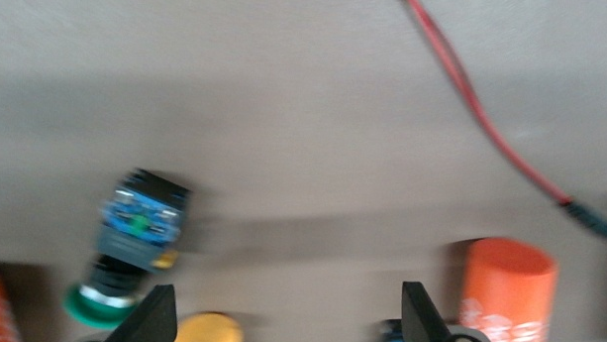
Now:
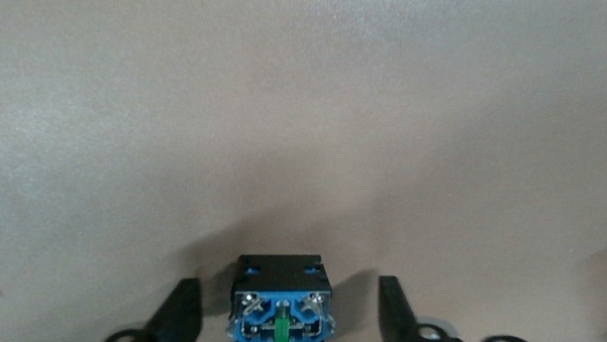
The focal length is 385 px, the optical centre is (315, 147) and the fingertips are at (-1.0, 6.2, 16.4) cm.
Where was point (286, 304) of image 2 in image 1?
[150, 208]
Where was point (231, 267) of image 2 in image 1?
[125, 171]
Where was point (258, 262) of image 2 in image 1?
[145, 176]
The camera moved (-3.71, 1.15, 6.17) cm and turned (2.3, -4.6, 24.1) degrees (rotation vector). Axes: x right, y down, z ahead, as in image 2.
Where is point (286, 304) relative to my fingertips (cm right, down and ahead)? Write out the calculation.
In image 1: (150, 208)
Lens distortion: small
With the camera's turn undone = (150, 208) rotated by (-2.3, 4.6, -24.1) degrees = (224, 277)
Disparity in x = 224 - 286 = -62 px
Pixels from centre = 224 - 315 = -91 px
Depth = (focal length · move right - pixels from centre · move ahead) / disparity = (385 · (-3.71) - (-91) · 6.17) / (-62) = (-1428.35 - (-561.47)) / (-62) = -866.88 / (-62) = 14.0 cm
Right of the camera = (x - centre x) · depth / focal length = (286 - 315) · 14.0 / 385 = -1.1 cm
Down from the camera = (y - centre y) · depth / focal length = (304 - 147) · 14.0 / 385 = 5.7 cm
Offset = (right, down, depth) - fingertips = (-1.1, 5.7, 14.0) - (-1.0, 6.2, 16.4) = (-0.1, -0.5, -2.4) cm
If I closed now, would that point be between the fingertips? yes
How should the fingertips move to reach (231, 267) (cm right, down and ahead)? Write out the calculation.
In image 1: (125, 171)
Lens distortion: small
With the camera's turn undone = (125, 171) rotated by (-2.3, 4.6, -24.1) degrees = (188, 252)
Disparity in x = 188 - 231 = -43 px
Pixels from centre = 188 - 315 = -127 px
Depth = (focal length · move right - pixels from centre · move ahead) / disparity = (385 · (-3.71) - (-127) · 6.17) / (-43) = (-1428.35 - (-783.59)) / (-43) = -644.76 / (-43) = 15.0 cm
Right of the camera = (x - centre x) · depth / focal length = (231 - 315) · 15.0 / 385 = -3.3 cm
Down from the camera = (y - centre y) · depth / focal length = (267 - 147) · 15.0 / 385 = 4.7 cm
Offset = (right, down, depth) - fingertips = (-3.3, 4.7, 15.0) - (-1.0, 6.2, 16.4) = (-2.3, -1.5, -1.4) cm
If I closed now, would that point be between the fingertips? maybe
